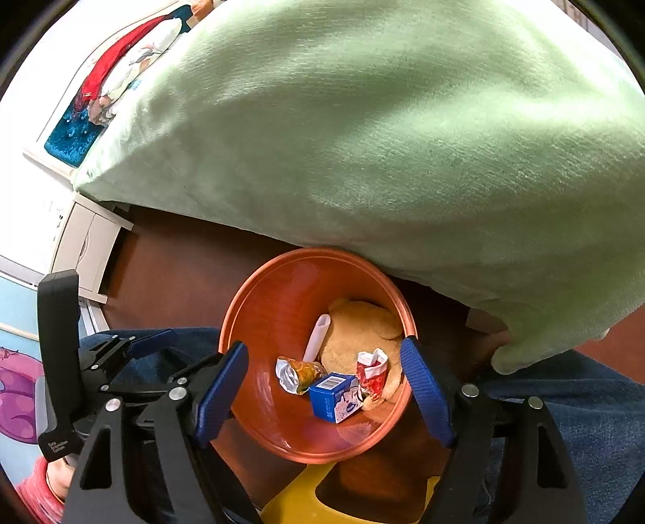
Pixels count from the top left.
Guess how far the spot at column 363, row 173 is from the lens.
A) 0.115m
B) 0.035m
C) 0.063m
A

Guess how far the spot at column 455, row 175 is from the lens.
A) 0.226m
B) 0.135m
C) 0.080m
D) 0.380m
C

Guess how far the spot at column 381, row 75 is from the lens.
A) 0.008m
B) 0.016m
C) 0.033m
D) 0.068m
D

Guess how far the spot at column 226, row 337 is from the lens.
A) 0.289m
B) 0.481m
A

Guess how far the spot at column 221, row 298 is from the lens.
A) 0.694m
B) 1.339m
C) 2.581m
A

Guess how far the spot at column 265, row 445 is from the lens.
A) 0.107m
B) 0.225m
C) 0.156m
B

